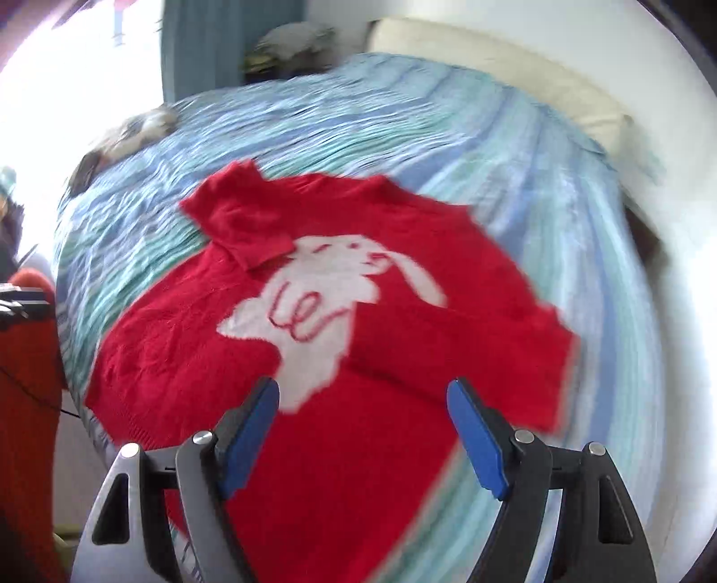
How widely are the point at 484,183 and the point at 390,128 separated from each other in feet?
1.063

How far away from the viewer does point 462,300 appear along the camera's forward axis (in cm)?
27.7

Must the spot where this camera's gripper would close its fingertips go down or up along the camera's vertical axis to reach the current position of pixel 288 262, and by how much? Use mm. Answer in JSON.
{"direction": "up", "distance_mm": 83}

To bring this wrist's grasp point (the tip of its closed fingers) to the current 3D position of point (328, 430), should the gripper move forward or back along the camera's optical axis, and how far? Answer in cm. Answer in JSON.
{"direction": "forward", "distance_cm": 6.4}

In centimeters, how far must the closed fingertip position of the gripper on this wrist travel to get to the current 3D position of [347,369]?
9.7

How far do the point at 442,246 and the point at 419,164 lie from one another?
24.9cm

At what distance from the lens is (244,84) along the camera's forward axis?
54.41 inches

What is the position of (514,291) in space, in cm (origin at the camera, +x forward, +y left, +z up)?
(29.2, -18.1, 1.7)

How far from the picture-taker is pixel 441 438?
0.656 feet

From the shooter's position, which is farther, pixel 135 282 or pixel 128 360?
pixel 135 282

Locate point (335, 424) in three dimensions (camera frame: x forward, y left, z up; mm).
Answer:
(197, 20, -90)

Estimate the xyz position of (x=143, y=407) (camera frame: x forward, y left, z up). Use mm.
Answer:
(174, 192, -89)

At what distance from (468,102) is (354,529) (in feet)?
4.624

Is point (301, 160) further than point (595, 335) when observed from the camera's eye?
Yes

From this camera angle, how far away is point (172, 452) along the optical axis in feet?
0.201

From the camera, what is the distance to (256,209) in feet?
1.039

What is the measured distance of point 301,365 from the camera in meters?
0.221

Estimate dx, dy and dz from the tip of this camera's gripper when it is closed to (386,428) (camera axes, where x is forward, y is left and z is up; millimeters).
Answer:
(71, -19, -59)

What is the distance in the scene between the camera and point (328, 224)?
32.9cm

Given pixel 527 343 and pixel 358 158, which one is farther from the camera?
pixel 358 158

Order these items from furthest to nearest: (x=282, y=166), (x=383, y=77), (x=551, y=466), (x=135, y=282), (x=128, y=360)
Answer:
1. (x=383, y=77)
2. (x=282, y=166)
3. (x=135, y=282)
4. (x=128, y=360)
5. (x=551, y=466)

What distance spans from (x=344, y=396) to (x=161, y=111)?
105.8 cm

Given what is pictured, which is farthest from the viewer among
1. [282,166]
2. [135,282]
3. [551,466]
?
[282,166]

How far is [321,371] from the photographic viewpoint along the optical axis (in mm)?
221

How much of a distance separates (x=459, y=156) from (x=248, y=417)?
0.668 meters

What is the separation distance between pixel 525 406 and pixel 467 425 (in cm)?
17.6

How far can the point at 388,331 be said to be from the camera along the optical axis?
245 millimetres
